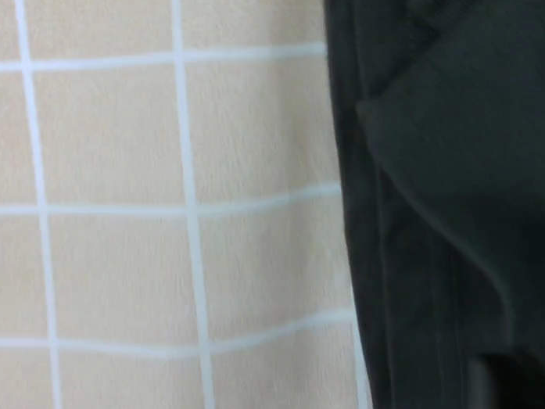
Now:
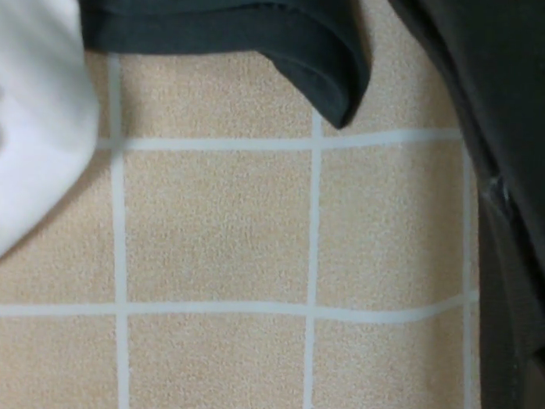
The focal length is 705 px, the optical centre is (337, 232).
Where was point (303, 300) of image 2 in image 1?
out of view
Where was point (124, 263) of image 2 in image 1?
out of view
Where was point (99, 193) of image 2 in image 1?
out of view
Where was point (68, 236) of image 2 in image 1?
out of view
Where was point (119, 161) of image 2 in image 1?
out of view
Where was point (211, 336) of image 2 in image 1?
out of view
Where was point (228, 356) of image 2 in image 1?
out of view
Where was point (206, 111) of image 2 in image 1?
out of view
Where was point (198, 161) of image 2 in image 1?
out of view
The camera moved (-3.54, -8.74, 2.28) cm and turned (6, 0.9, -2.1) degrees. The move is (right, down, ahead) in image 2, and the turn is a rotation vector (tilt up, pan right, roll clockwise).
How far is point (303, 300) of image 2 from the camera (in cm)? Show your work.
Match in image 1: out of view, so can't triangulate
Depth ≈ 15.9 cm
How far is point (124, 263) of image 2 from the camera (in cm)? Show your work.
Match in image 1: out of view, so can't triangulate
Depth ≈ 15.7 cm
